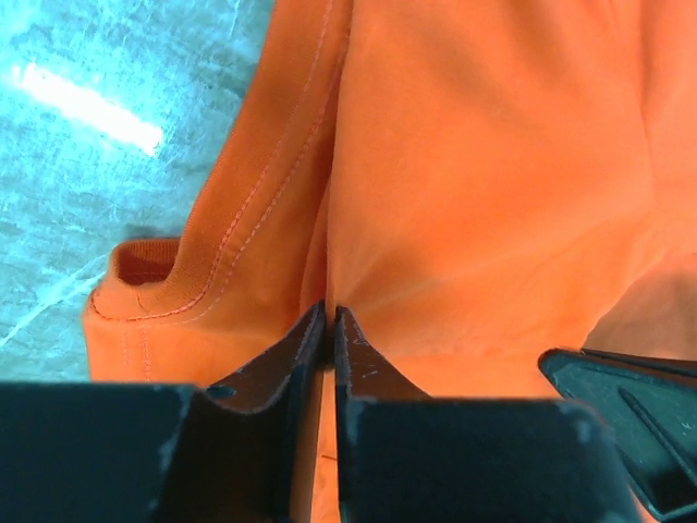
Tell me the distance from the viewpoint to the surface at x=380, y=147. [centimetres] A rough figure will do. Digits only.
15

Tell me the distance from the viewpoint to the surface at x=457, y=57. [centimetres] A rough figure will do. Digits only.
15

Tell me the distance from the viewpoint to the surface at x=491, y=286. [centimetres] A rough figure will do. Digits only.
20

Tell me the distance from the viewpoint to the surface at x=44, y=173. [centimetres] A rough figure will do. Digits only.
14

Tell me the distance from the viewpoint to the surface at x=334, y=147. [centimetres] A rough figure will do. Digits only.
15

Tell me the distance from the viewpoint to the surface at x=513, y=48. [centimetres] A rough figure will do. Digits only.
15

